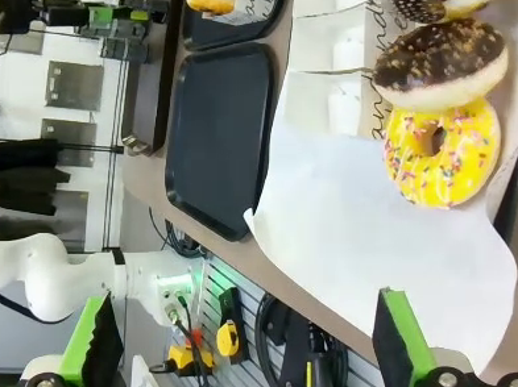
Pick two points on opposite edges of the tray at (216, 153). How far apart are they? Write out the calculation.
Actual size: about 27.0 cm
Opposite edges: (210, 227), (228, 48)
Size in the image = sqrt((228 - 210)^2 + (227 - 48)^2) = 180 px
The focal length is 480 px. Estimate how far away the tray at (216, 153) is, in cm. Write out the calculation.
Depth = focal length * actual size / size in the image = 480 * 27.0 / 180 = 72.0 cm
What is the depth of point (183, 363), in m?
1.014
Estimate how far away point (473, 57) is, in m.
0.254
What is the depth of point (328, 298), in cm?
38.3
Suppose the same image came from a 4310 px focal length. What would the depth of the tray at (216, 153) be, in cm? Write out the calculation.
Depth = focal length * actual size / size in the image = 4310 * 27.0 / 180 = 646.5 cm
